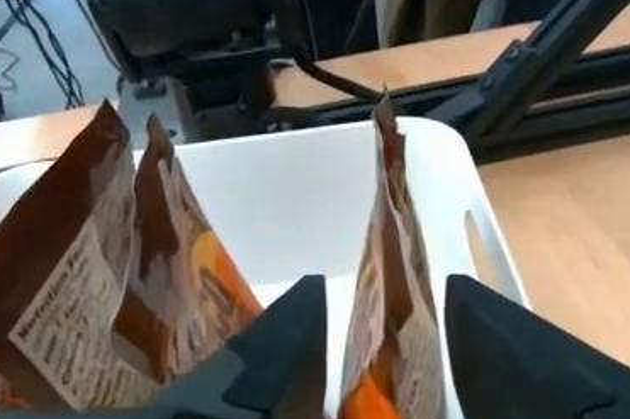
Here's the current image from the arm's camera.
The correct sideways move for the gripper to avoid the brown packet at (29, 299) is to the right.
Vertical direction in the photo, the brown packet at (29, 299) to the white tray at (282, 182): up.
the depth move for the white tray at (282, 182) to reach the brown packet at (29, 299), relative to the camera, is closer
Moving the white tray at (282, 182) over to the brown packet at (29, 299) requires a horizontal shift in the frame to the left.
